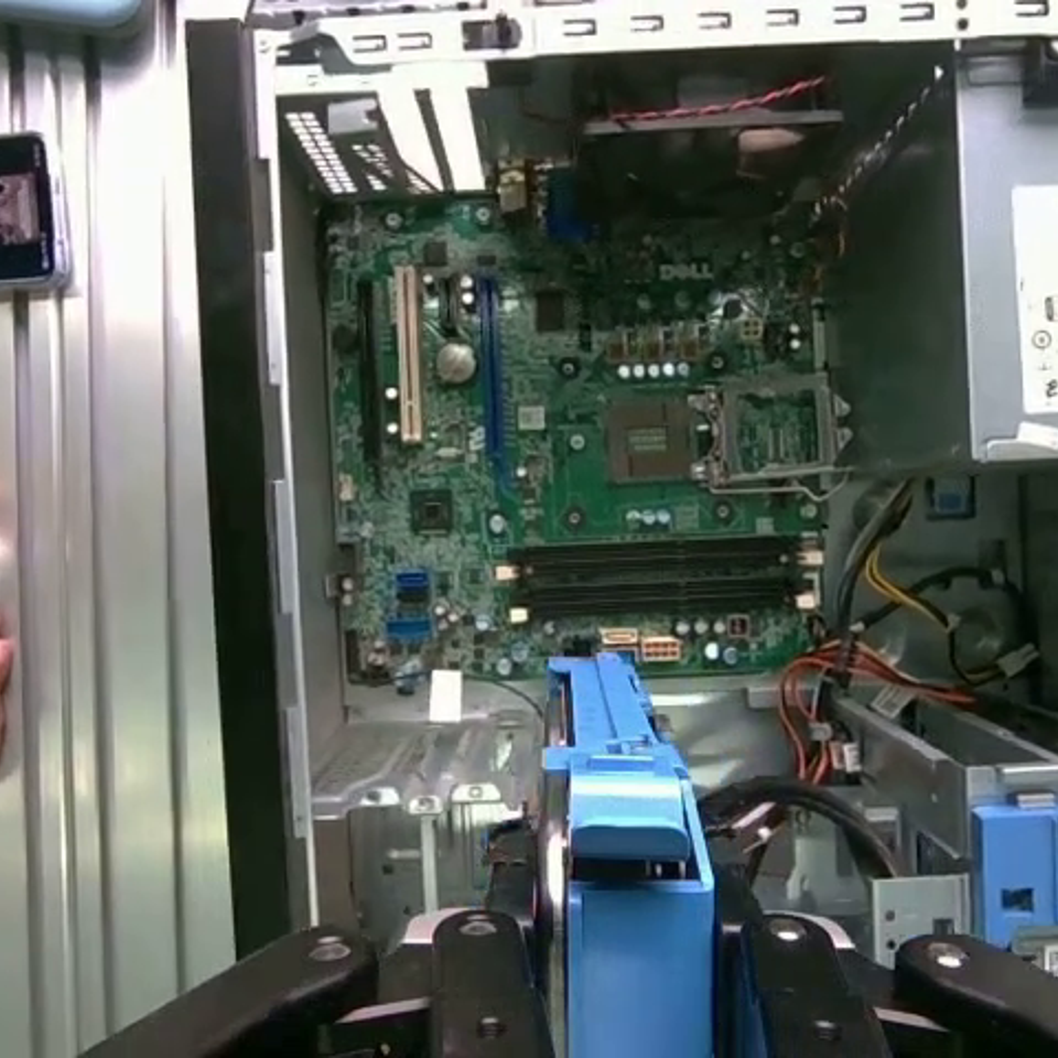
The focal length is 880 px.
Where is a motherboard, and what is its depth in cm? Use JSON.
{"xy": [587, 419], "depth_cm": 43.5}
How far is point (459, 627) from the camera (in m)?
0.44
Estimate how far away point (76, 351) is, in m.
0.45
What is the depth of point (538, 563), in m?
0.43
